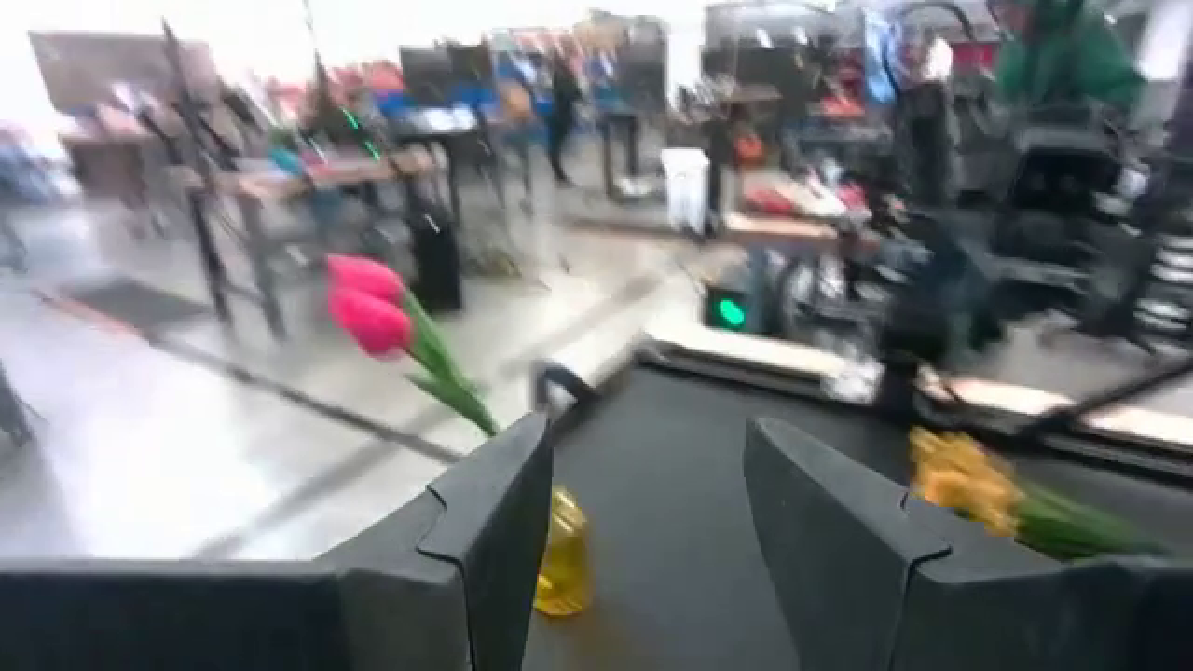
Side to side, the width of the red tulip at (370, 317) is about 28 mm.
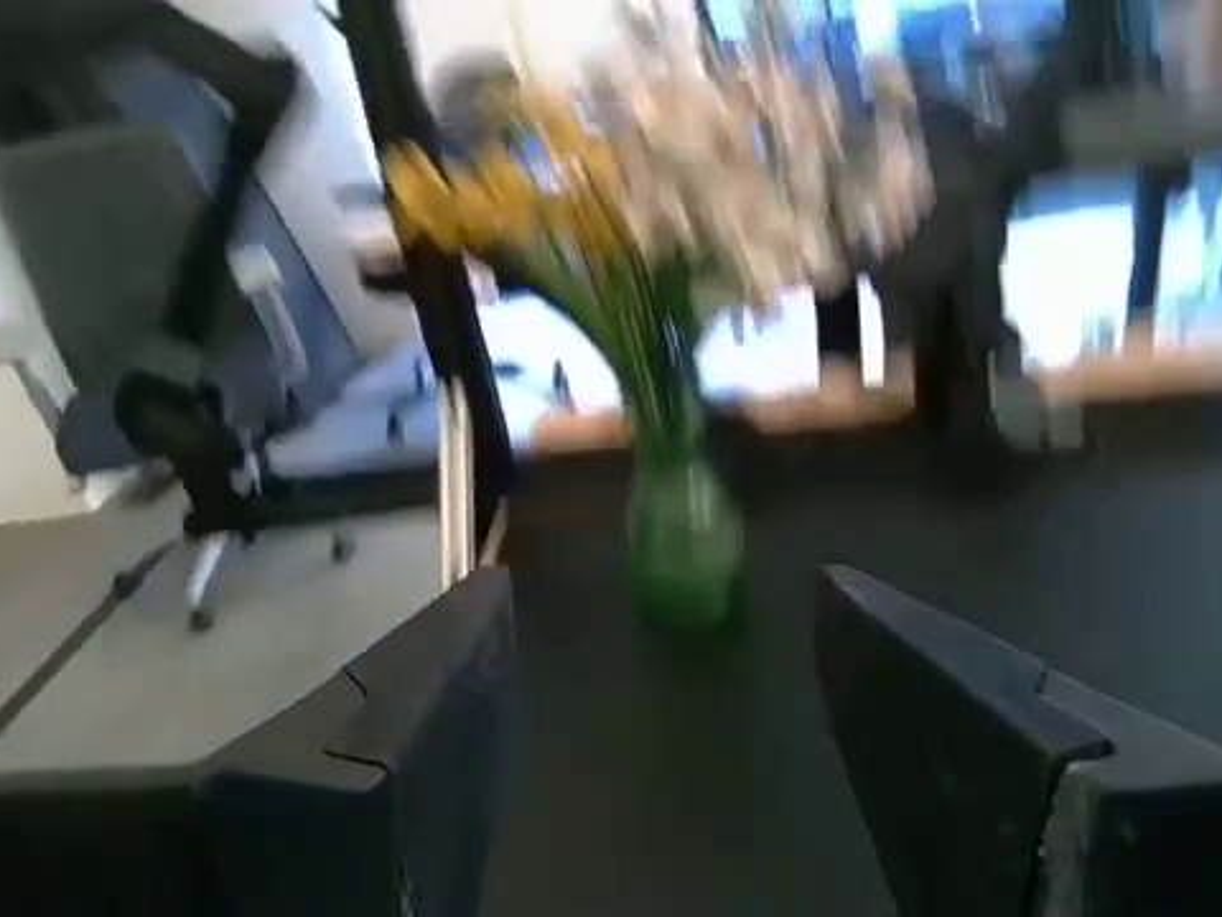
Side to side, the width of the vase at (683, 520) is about 62 mm.
